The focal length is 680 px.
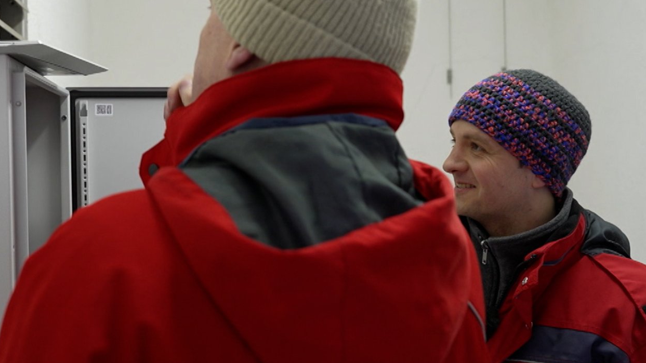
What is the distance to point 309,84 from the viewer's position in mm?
613

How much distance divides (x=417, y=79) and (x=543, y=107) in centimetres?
269

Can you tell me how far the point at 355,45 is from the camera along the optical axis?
2.07 feet

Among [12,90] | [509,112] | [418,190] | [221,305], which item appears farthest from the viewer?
[509,112]

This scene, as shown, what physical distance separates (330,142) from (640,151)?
3096 millimetres

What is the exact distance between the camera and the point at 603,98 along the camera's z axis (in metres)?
3.57

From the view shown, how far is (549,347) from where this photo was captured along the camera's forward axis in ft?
4.04

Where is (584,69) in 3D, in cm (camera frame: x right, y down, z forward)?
(137, -60, 373)

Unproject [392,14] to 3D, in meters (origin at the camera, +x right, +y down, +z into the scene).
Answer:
(0.07, -0.16, 0.65)

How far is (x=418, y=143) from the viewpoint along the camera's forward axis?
3.95m

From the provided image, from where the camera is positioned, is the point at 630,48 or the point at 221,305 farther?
the point at 630,48

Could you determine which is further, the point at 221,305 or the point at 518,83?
the point at 518,83

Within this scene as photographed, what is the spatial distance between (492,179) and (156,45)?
2.82 meters

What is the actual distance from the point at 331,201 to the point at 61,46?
2.49 m

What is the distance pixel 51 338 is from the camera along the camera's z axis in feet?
1.72

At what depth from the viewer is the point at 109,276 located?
522 millimetres

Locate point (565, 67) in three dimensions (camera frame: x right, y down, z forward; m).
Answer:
(1.34, -0.64, 3.92)

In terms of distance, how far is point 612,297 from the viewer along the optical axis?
1223 millimetres

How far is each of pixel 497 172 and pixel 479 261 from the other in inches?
7.0

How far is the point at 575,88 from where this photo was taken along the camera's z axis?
3.82 meters

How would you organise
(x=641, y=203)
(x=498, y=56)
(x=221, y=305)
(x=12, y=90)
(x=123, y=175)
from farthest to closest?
(x=498, y=56) > (x=641, y=203) > (x=123, y=175) > (x=12, y=90) > (x=221, y=305)

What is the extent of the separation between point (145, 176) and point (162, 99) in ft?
3.26

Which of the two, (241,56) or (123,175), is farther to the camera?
(123,175)
